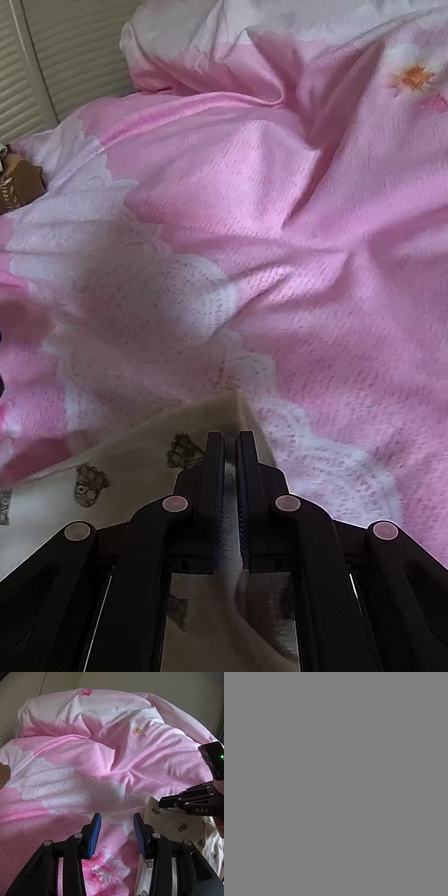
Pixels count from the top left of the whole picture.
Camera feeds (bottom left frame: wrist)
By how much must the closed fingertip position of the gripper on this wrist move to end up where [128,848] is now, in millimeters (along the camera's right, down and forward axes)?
(18, 56, 8)

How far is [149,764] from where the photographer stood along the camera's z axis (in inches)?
11.91

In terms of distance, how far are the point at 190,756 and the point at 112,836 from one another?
337mm

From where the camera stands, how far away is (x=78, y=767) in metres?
0.233

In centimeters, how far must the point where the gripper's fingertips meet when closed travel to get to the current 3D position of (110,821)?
3.9

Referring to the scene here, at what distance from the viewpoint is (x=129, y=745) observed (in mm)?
295

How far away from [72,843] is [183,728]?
48.8 cm

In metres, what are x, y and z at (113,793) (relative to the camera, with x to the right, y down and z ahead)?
(0.002, 0.019, 0.219)

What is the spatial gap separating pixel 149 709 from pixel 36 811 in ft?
1.487

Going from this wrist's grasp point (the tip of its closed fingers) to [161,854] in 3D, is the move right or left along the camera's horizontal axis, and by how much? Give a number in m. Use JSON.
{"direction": "right", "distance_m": 0.025}

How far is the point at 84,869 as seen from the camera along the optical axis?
3.79 inches

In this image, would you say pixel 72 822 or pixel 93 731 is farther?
pixel 93 731

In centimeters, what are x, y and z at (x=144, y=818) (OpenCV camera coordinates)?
(5.9, 6.1, 17.7)

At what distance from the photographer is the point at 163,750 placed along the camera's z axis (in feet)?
0.959

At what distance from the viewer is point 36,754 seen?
0.761ft

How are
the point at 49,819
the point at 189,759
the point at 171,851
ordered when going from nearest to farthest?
1. the point at 171,851
2. the point at 49,819
3. the point at 189,759

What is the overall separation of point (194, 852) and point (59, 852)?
100 millimetres

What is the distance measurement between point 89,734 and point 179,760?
0.313m

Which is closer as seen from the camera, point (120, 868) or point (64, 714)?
point (120, 868)

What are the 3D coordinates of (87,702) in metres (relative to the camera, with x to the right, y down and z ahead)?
(-0.093, -0.299, 0.296)

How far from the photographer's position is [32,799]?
0.458 ft

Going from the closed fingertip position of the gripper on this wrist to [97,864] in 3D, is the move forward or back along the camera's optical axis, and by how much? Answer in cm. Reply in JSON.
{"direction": "back", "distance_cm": 2.1}

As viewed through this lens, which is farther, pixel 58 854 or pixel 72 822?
pixel 72 822

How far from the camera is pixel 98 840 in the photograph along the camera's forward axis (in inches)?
5.31

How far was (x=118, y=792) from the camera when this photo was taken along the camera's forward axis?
0.227 meters

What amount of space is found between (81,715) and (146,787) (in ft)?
1.045

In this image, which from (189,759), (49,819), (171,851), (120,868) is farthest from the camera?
(189,759)
